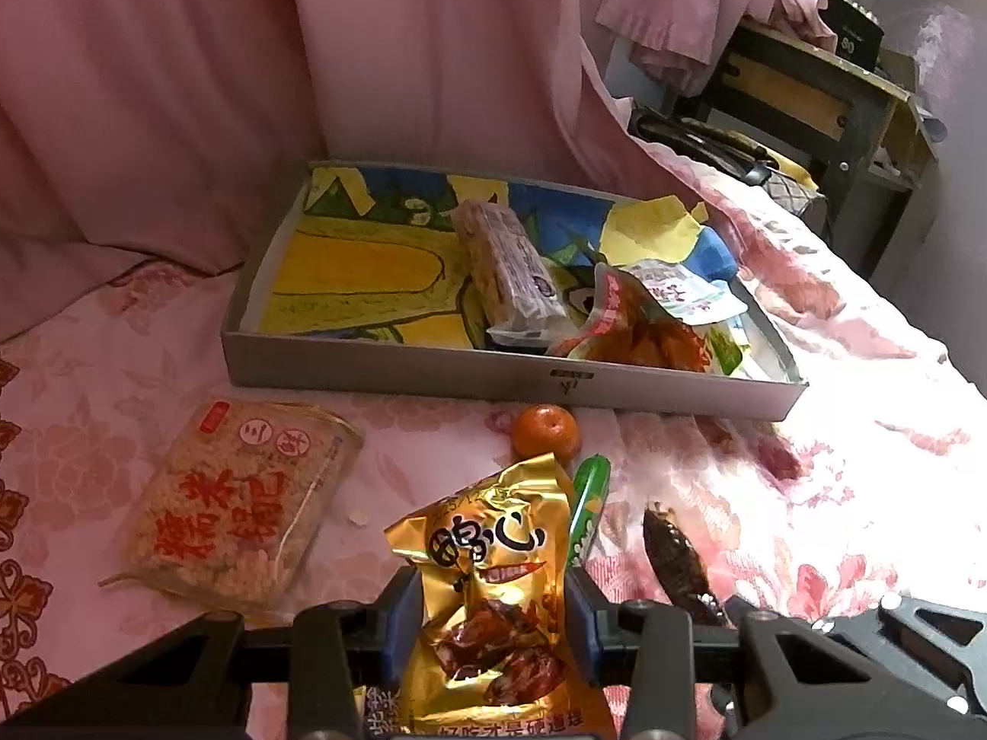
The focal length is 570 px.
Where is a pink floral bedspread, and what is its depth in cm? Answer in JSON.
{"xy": [892, 478], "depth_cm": 36.3}
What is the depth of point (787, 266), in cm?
46.5
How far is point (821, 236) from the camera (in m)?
0.681
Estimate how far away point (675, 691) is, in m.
0.071
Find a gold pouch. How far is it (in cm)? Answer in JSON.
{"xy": [490, 667], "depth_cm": 14.9}
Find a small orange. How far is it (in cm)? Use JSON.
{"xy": [545, 426], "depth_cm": 28.2}
